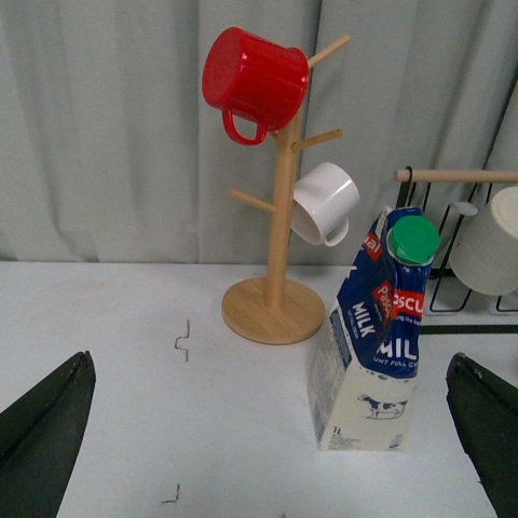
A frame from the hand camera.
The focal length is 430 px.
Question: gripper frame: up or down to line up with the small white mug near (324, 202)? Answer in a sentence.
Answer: For pointing at the small white mug near (324, 202), the required vertical shift in the tool frame is down.

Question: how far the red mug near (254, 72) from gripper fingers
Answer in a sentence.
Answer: The fingertips are 29 cm from the red mug near (254, 72).

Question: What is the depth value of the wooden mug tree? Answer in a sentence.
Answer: It's 45 cm away.

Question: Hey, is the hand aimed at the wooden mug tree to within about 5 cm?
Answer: No

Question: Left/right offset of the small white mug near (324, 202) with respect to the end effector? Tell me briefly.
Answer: Should be 10 cm to the right.

